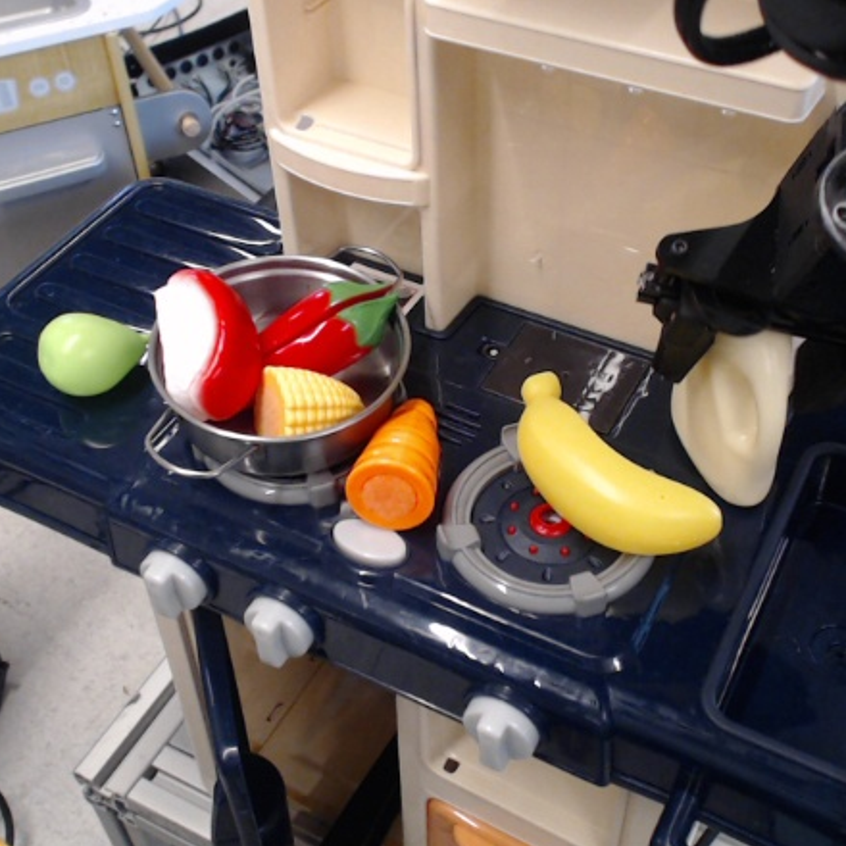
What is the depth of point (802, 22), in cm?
20.9
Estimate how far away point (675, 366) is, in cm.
39.9
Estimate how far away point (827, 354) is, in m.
0.407
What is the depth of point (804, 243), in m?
0.342
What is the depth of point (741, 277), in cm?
35.9
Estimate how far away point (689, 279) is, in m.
0.368
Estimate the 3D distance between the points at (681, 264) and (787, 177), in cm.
4.7
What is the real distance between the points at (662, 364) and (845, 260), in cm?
8.5
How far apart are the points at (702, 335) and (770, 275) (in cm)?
2.9
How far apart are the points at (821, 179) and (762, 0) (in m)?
0.117
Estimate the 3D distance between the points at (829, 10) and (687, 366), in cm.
19.9
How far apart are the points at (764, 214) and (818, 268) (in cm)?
4.0
